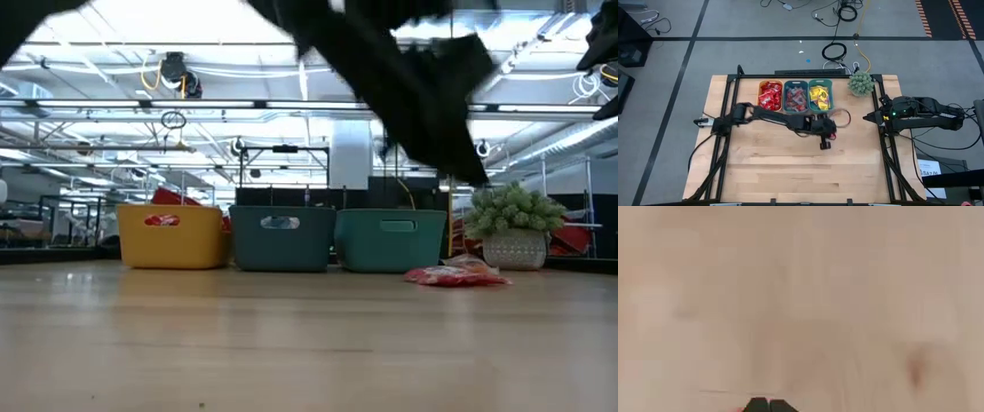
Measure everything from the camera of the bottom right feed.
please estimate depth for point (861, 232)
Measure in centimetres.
23.0 cm.

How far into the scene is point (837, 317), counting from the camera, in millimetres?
202 mm.

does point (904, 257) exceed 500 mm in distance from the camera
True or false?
False.

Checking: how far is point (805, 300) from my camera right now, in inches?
8.1 in.

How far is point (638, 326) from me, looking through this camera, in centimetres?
19.1 cm.

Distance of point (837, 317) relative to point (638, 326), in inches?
4.1 in.

